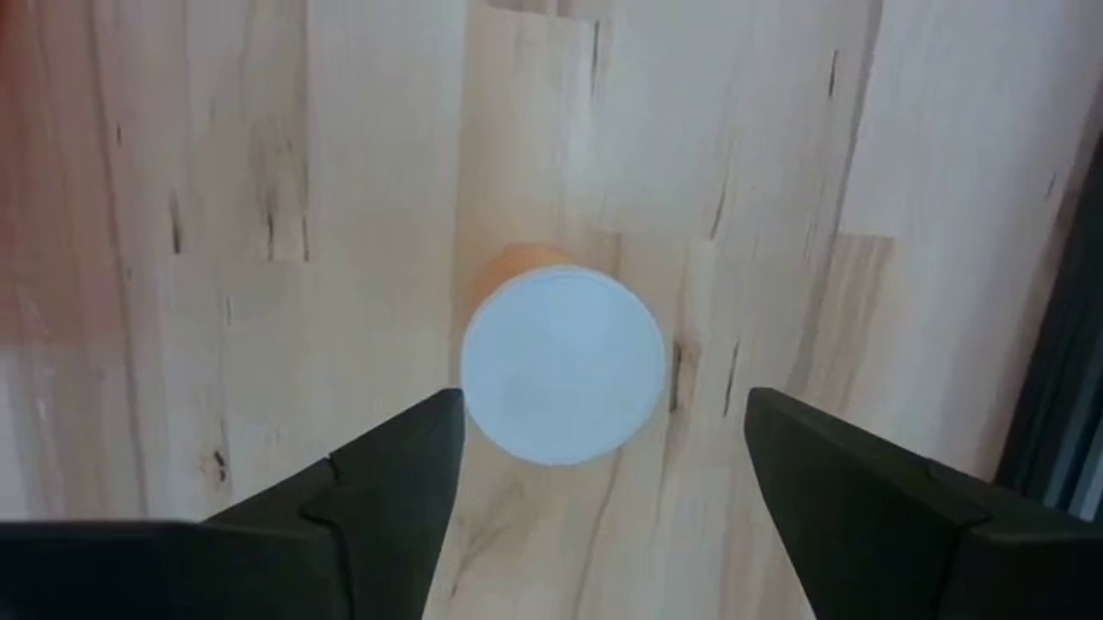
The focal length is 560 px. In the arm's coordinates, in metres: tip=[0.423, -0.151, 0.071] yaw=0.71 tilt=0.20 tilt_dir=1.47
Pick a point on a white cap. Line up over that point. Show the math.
White cap: at (560, 359)
Spot straight below the gripper: (592, 384)
Offset right in the image ≈ -0.008 m
Offset up in the image ≈ 0.007 m
Image right, in the arm's axes = (cos(yaw), sin(yaw)) = (cos(0.71), sin(0.71)) = (0.758, 0.652)
Image up, in the arm's axes = (-sin(yaw), cos(yaw)) = (-0.652, 0.758)
Move = offset right · image right + offset up · image up = -0.008 · (0.758, 0.652) + 0.007 · (-0.652, 0.758) = (-0.011, 0.000) m
New position = tip + move = (0.423, -0.151) + (-0.011, 0.000) = (0.412, -0.151) m
Length of the move = √((-0.011)² + 0.000²) = 0.011 m
Already lined up (within 0.02 m)? 0.011 < 0.02, so yes
